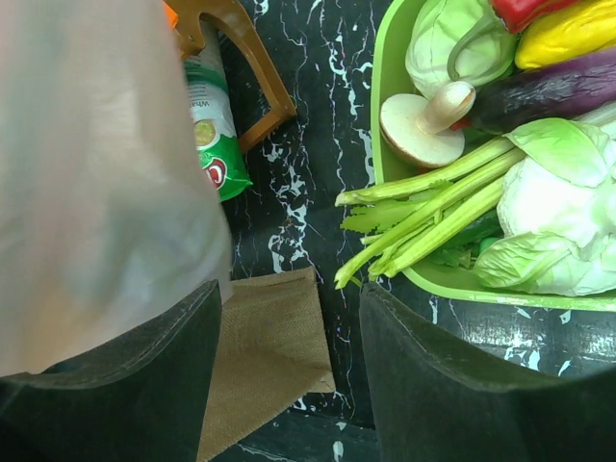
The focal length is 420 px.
(1) Drag the yellow toy vegetable at (598, 24) horizontally toward the nearest side edge of the frame. Which of its sides is at the front, left or right?
Solution: right
(2) Reading this image like a line of Arabic text, which would you reach first, the mushroom at (417, 119) or the yellow toy vegetable at (598, 24)?
Solution: the yellow toy vegetable
(3) Would telling the robot to swing its gripper leftward in the camera frame send it away from it or toward it, with respect to the mushroom at (417, 119)?
Solution: away from it
